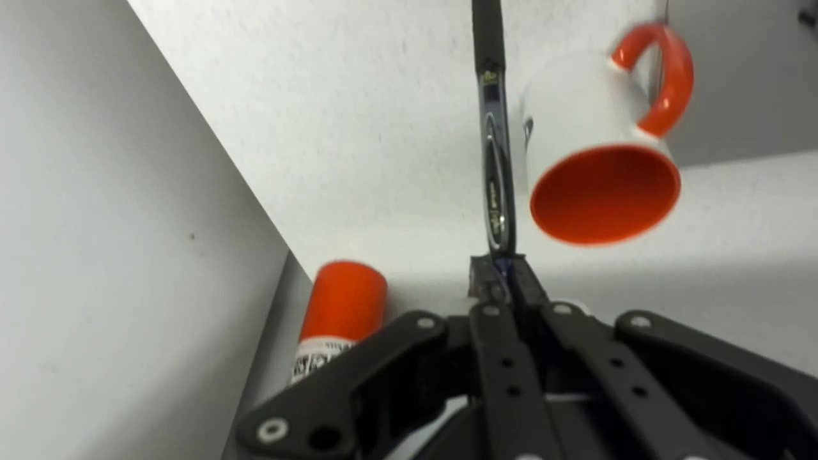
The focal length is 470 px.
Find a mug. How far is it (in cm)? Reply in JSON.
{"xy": [584, 115], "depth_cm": 27.0}
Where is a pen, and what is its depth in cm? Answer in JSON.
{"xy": [495, 146], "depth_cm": 16.4}
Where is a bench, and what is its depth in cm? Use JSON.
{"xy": [383, 128], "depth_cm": 37.7}
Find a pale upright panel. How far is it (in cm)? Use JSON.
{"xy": [127, 269], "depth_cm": 38.5}
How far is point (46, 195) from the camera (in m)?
0.322
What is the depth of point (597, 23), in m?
0.298
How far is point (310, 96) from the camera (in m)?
0.361
